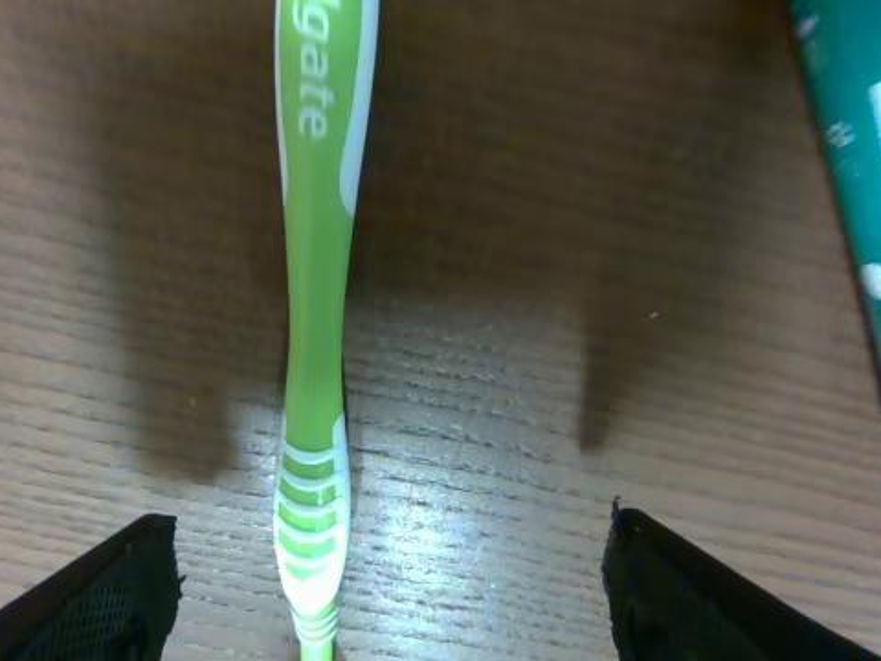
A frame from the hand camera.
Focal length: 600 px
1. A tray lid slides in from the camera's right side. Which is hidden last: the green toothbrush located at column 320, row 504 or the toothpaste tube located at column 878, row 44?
The green toothbrush.
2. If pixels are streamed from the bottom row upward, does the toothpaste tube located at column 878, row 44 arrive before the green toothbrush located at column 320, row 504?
No.
